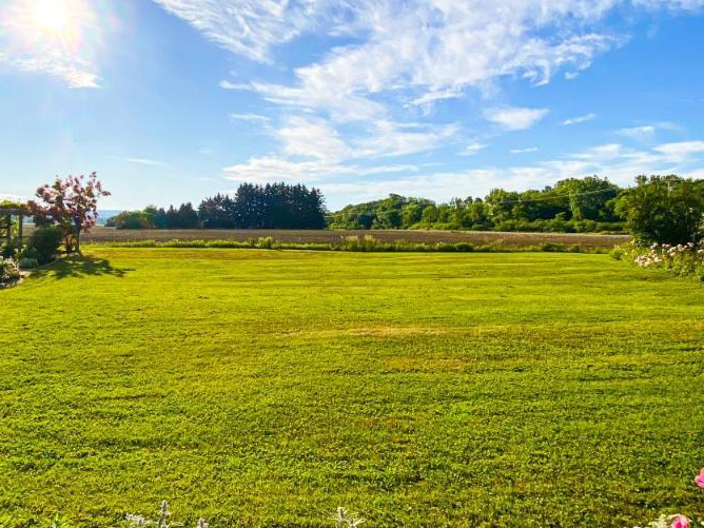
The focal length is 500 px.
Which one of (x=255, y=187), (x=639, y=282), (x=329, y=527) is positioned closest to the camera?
(x=329, y=527)

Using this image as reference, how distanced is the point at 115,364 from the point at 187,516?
3668 millimetres

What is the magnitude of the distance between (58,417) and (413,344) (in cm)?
523

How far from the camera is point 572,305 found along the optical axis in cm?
1208

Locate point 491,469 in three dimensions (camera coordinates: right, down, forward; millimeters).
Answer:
(1015, 1588, 4448)

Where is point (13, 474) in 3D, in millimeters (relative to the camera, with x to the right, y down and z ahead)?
(-2631, 1626, 3612)

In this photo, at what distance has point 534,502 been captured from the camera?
4016 mm

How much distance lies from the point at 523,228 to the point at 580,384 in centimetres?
4142

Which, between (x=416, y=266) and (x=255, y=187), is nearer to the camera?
(x=416, y=266)

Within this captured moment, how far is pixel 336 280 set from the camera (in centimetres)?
1581

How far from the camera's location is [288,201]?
184 feet

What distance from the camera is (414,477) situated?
422 centimetres

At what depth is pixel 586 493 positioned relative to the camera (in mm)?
4190

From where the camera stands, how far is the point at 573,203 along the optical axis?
2097 inches

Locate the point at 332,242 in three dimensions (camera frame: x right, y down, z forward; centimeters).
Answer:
(-166, -151, 3300)

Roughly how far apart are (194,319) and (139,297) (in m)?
2.91

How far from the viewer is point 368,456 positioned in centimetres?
449

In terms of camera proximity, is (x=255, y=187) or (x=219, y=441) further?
(x=255, y=187)

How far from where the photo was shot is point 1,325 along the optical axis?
8.00m

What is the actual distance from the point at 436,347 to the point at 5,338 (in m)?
6.70

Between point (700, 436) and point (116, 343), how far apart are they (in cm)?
697

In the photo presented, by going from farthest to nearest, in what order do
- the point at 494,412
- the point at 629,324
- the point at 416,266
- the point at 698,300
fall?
the point at 416,266 > the point at 698,300 > the point at 629,324 > the point at 494,412
